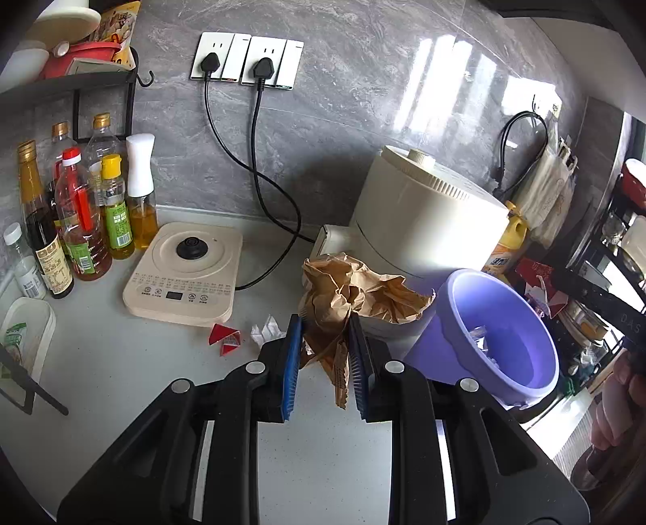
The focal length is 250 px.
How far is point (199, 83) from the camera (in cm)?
29.9
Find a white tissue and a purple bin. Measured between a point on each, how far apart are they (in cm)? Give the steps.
White tissue: pixel (265, 329), depth ~ 31.2 cm
Purple bin: pixel (501, 335), depth ~ 29.2 cm
Difference across the image ~ 34.7 cm
Depth difference = 31.2 - 29.2 = 2.0 cm
Total distance = sqrt(difference across the image**2 + depth difference**2) = sqrt(34.7**2 + 2.0**2) = 34.8 cm
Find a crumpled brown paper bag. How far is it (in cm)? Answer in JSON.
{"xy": [355, 289], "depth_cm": 12.8}
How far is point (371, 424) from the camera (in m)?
0.256
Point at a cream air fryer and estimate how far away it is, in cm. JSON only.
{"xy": [424, 218], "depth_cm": 26.1}
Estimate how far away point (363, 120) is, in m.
0.387
